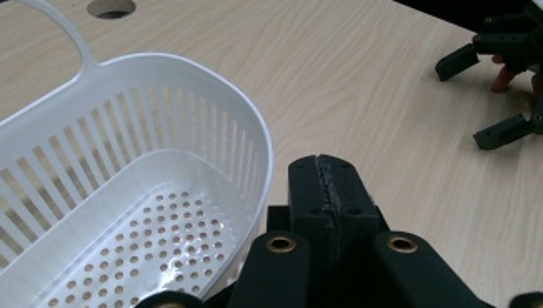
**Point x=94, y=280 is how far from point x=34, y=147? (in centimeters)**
9 cm

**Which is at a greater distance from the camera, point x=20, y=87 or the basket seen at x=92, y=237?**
point x=20, y=87

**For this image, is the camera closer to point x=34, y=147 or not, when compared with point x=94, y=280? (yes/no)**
yes

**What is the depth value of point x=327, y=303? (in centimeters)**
8 cm

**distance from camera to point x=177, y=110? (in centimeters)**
21 cm

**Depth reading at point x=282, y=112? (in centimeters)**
32 cm

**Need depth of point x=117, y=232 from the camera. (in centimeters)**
23 cm

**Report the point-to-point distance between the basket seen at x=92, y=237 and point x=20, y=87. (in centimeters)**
17 cm

